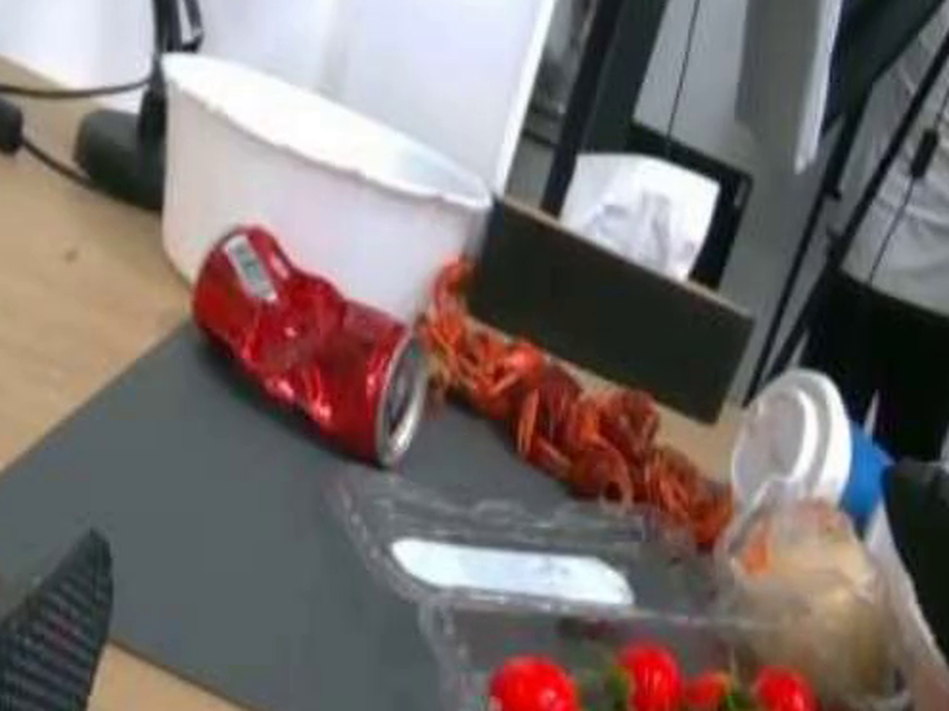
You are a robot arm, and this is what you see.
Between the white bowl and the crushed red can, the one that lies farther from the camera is the white bowl.
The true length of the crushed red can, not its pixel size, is 127 millimeters.
